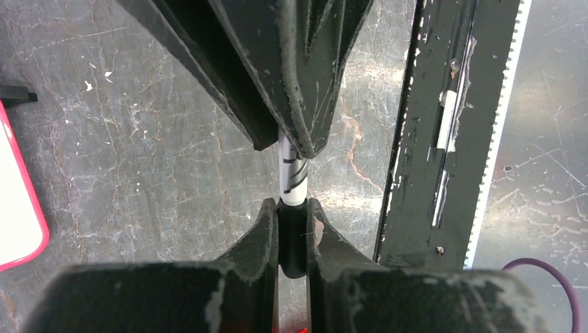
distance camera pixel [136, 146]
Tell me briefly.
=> The camera is separated from pixel [136, 146] by 336 mm.
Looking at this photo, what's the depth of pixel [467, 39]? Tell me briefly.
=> From the lens, pixel [467, 39] is about 348 mm away.
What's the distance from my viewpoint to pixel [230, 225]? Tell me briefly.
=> The distance between the lens and pixel [230, 225] is 357 mm.
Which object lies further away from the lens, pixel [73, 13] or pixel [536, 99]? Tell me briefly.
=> For pixel [73, 13] versus pixel [536, 99], the deeper object is pixel [536, 99].
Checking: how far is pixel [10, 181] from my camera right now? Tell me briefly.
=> Pixel [10, 181] is at a depth of 300 mm.
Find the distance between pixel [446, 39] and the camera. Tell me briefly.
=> The estimated depth of pixel [446, 39] from the camera is 347 mm.
